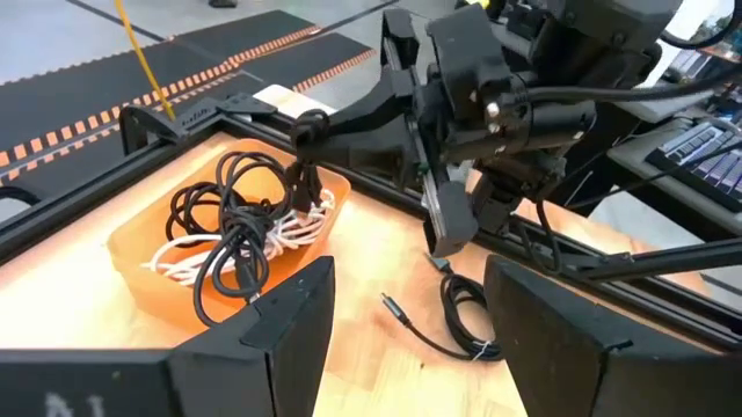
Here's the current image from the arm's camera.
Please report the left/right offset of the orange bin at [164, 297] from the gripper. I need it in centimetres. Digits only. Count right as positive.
-15.7
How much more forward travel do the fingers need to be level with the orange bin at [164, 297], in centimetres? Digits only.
12.6
